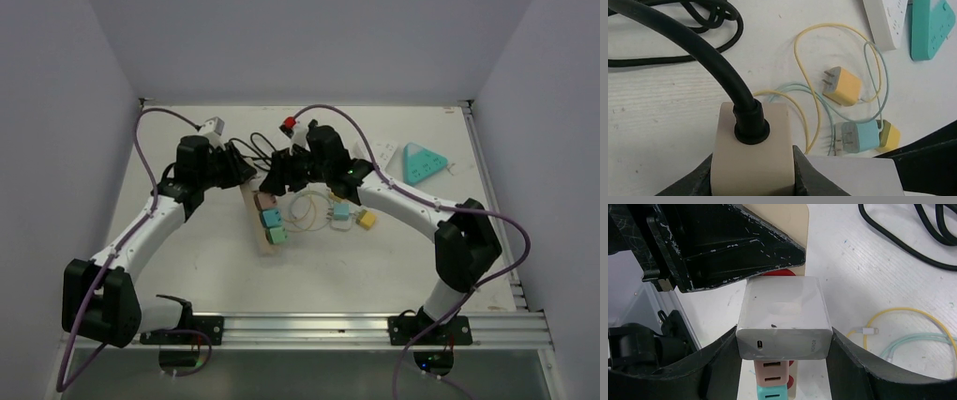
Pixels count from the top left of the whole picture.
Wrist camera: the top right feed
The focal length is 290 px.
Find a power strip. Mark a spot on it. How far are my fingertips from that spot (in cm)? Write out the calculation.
Where the fingertips would meet: pixel (758, 148), depth ≈ 14.8 cm
Power strip: pixel (752, 168), depth ≈ 9.8 cm
Forward = object depth - fingertip depth = 9.8 - 14.8 = -5.0 cm
Right of the fingertips ≈ 0.1 cm
Down from the fingertips ≈ -0.1 cm
Straight-line distance = sqrt(forward^2 + right^2 + down^2) = sqrt((-5.0)^2 + 0.1^2 + (-0.1)^2) = 5.0 cm
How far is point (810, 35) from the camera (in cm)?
39.9
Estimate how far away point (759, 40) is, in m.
0.35
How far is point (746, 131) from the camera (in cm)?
10.2
